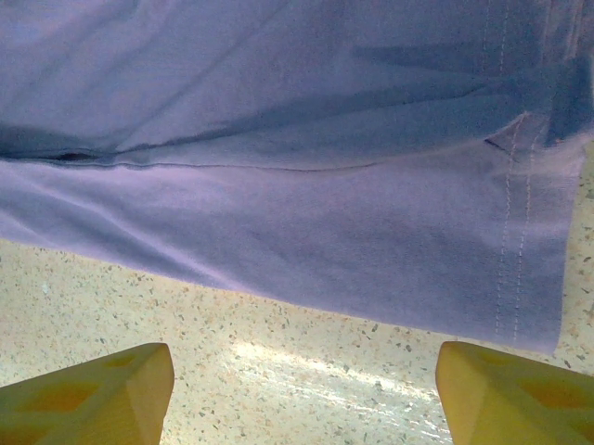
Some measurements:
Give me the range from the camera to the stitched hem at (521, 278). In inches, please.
5.9 in.
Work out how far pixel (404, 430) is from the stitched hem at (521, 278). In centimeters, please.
9.3 cm.
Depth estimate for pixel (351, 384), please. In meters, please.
0.187 m.
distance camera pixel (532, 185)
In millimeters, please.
143 mm.
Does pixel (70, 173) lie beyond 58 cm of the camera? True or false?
False.
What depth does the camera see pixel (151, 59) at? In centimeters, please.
21.8 cm.
